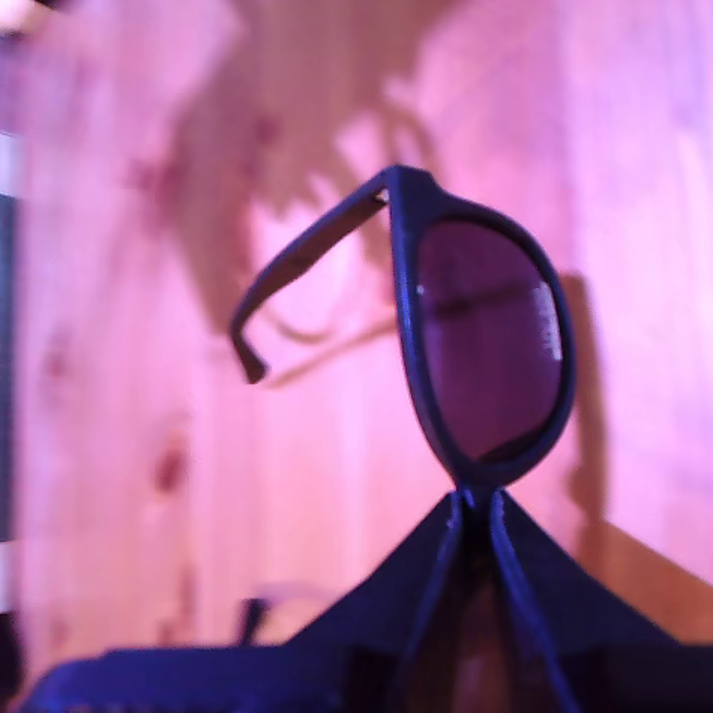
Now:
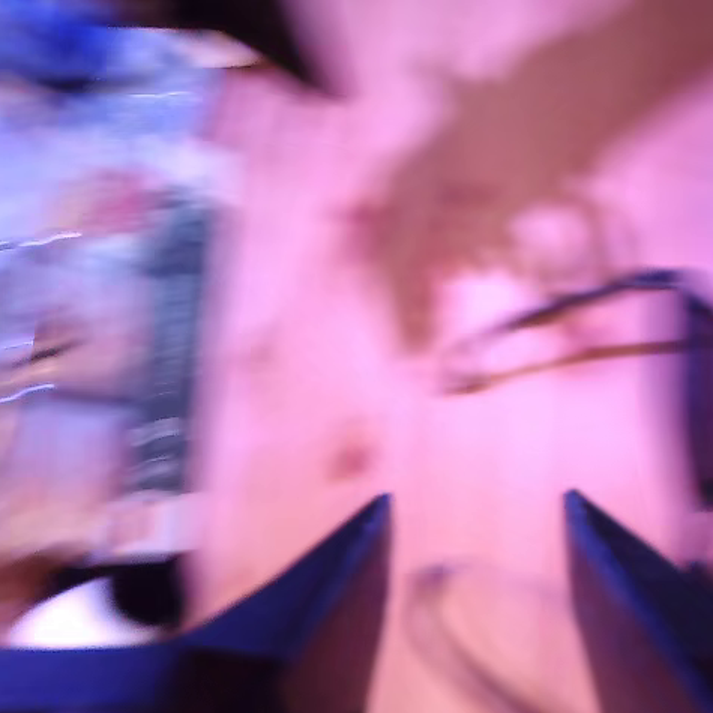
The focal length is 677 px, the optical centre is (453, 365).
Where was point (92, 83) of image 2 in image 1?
out of view
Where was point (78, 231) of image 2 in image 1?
out of view
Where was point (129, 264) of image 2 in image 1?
out of view
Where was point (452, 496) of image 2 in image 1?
[263, 510]
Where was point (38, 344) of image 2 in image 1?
out of view
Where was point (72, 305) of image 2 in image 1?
out of view
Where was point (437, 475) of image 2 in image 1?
[245, 486]
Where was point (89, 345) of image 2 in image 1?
out of view
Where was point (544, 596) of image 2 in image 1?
hidden
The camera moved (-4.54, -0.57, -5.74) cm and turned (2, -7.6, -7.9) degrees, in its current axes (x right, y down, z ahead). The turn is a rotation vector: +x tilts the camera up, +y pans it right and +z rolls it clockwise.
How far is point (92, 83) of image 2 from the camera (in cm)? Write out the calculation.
Match in image 1: out of view, so can't triangulate
Depth by eye ≈ 56.7 cm
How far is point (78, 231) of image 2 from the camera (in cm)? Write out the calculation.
Match in image 1: out of view, so can't triangulate
Depth by eye ≈ 51.0 cm
